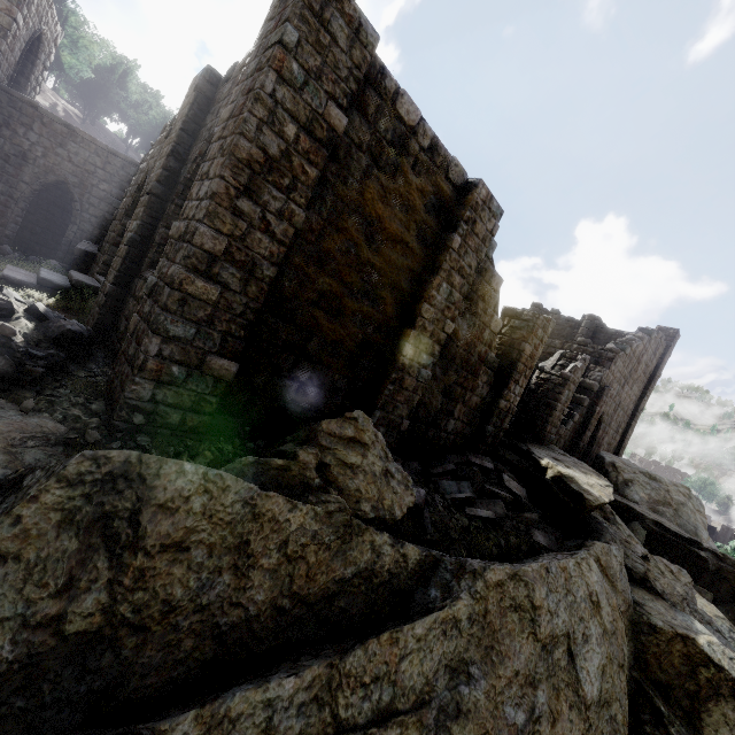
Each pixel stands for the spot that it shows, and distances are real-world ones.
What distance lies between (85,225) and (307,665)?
20262 millimetres

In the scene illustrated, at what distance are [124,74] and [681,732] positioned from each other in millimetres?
80523

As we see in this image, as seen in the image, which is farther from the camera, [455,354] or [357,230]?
[455,354]

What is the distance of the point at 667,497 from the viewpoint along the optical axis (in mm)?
18453

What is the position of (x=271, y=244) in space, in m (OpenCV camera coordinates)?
(-1.50, -1.93, 5.74)

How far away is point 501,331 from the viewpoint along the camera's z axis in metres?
12.7

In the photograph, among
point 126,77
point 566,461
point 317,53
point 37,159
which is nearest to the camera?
point 317,53

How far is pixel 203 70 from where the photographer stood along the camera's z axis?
870 cm

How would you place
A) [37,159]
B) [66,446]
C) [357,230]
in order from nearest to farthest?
[66,446], [357,230], [37,159]

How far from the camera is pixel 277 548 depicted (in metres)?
4.54

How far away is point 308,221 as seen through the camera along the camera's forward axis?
6.30 metres

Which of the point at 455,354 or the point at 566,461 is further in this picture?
the point at 566,461

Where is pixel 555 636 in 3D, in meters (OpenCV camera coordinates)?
(3.09, 4.43, 6.04)

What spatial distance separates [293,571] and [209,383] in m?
3.02

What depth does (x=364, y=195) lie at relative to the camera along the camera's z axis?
268 inches

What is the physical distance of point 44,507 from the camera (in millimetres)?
3473

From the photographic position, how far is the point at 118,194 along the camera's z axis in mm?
17141

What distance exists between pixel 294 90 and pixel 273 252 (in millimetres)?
2274

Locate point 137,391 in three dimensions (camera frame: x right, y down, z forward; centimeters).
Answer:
(-324, 33, 517)

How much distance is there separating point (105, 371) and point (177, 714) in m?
5.88

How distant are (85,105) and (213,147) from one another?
209 ft

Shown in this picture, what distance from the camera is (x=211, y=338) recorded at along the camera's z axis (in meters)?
5.60

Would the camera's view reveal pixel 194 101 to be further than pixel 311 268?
Yes
